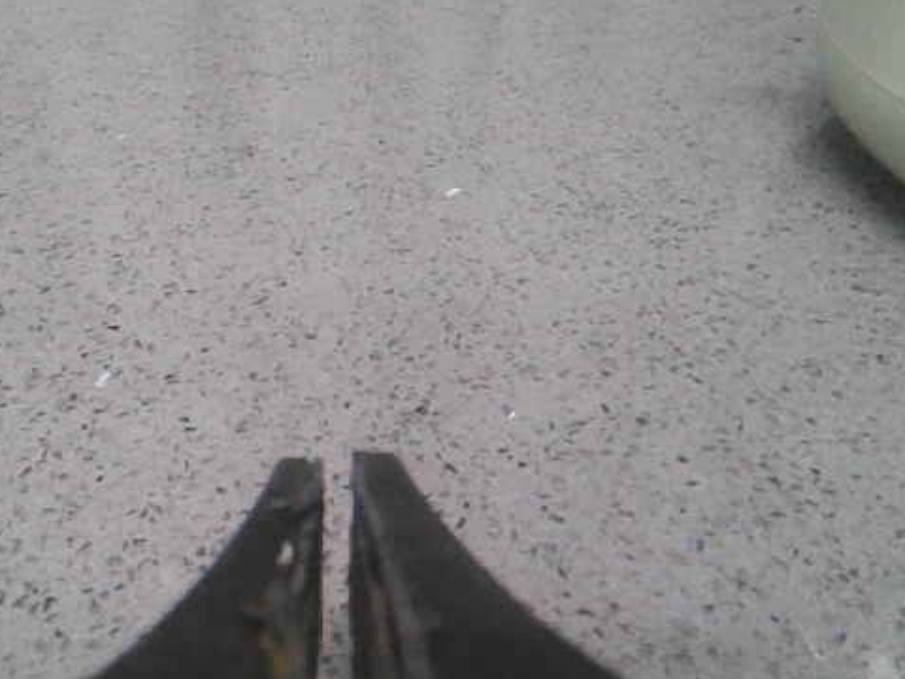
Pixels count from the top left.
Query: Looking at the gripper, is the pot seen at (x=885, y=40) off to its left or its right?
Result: right
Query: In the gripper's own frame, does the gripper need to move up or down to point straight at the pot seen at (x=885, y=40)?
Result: up
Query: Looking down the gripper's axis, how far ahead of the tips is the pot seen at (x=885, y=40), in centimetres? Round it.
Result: ~15 centimetres
